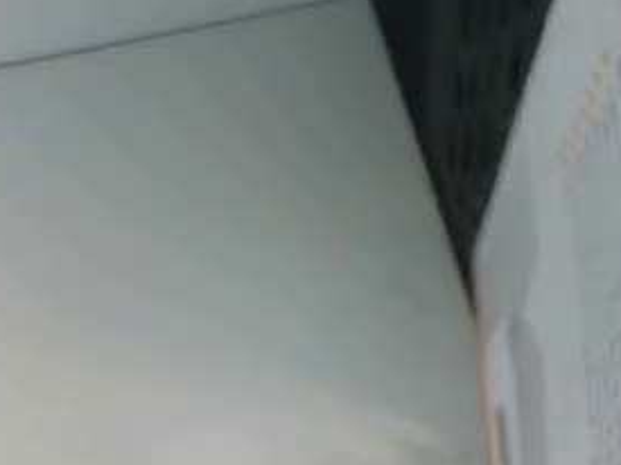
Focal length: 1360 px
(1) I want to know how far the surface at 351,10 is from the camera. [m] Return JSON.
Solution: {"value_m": 0.570}
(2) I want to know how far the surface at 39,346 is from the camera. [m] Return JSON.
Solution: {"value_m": 0.513}
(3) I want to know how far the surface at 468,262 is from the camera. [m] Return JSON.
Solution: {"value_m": 0.532}
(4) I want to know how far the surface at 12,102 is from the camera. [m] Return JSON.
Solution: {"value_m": 0.543}
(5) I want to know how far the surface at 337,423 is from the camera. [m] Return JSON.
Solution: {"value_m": 0.513}
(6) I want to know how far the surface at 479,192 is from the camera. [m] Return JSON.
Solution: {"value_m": 0.488}
